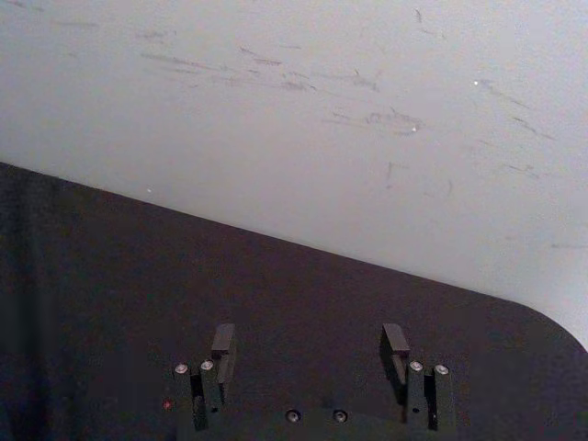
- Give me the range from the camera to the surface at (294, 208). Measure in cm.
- 39.6 centimetres
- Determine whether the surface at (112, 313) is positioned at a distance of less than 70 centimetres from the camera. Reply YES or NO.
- YES
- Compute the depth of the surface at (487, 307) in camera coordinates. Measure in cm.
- 37.9 centimetres
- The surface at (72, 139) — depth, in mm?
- 401 millimetres
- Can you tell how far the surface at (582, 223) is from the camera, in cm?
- 35.5 centimetres
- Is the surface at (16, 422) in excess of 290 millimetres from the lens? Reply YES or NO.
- NO
